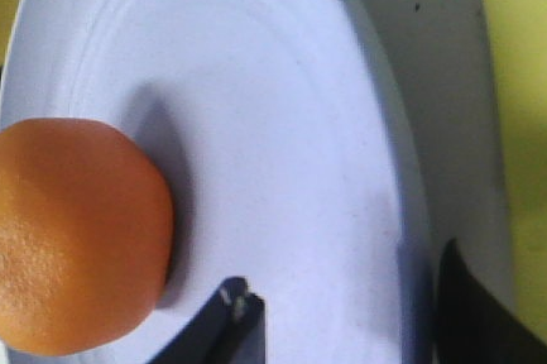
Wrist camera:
**To move the plate near x=190, y=19 farther from the frame's centre, would a right or left pan of the camera help?
Options: right | left**
right

**Turning the camera which way, left or right, would succeed in moving the orange near x=63, y=202 toward the centre of the frame?
Options: right | left**
left

**Relative to the plate near x=190, y=19, is steering to the right a move away from or toward it?
Options: toward | away from**
away from

**What sign is the orange near x=63, y=202's horizontal offset from centre if rightward counts as positive, negative or positive?
Options: negative | positive**
negative

